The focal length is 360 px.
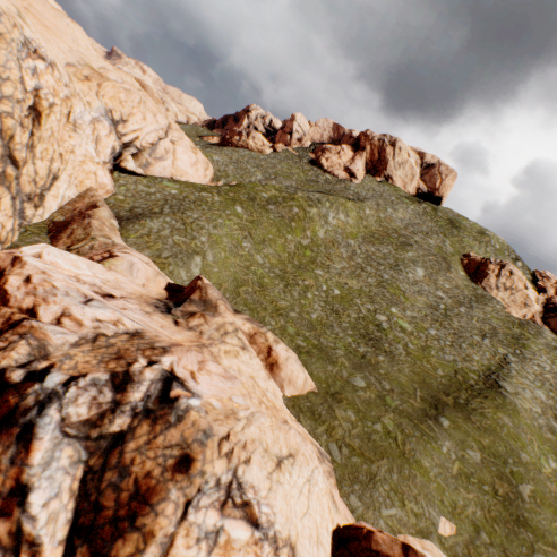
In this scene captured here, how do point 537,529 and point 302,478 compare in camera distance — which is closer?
point 302,478

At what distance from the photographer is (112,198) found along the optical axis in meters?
35.2

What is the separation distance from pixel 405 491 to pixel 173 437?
1425 centimetres

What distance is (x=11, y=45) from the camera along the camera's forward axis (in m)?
22.2

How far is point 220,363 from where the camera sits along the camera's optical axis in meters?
18.7

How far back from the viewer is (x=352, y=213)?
58944 mm

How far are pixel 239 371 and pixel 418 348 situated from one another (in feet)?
72.9

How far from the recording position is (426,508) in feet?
60.0

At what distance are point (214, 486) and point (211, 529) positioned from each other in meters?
1.00

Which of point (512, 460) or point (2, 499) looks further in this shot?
point (512, 460)

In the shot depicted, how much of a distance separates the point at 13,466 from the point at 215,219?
29.9 m

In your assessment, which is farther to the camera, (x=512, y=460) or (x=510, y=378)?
(x=510, y=378)

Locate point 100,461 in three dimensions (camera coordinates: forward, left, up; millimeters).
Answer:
(10788, 5129, -5303)

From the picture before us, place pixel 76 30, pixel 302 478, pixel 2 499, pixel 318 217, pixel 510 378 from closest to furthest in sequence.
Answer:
pixel 2 499 → pixel 302 478 → pixel 510 378 → pixel 76 30 → pixel 318 217

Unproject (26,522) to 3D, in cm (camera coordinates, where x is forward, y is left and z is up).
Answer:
(911, 606, -591)

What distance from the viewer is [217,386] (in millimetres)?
13100

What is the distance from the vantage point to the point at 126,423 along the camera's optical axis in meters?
11.3

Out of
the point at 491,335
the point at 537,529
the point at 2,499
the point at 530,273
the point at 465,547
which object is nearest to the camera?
the point at 2,499

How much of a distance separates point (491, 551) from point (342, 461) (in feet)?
27.3

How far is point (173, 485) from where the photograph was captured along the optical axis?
392 inches

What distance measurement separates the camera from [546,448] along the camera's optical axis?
26.3 m

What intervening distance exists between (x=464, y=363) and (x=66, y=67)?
46.8m

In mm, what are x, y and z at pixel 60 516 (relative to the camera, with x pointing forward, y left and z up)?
(9675, 5598, -6165)
